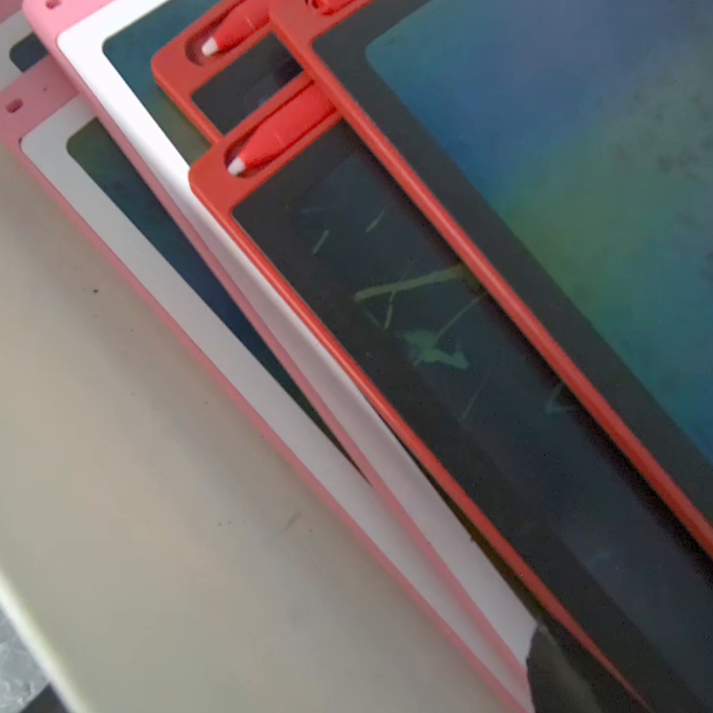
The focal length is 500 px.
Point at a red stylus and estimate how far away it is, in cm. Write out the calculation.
Location: (305, 109)
Endpoints: (228, 170), (325, 96)
Size in pixels = √((325 - 228)² + (170 - 96)²) = 122 px
Actual size ≈ 2.8 cm
Depth = focal length × actual size / size in pixels = 500 × 2.8 / 122 = 11.5 cm
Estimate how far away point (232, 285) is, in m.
0.117
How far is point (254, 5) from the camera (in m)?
0.122
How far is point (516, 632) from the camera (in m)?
0.106
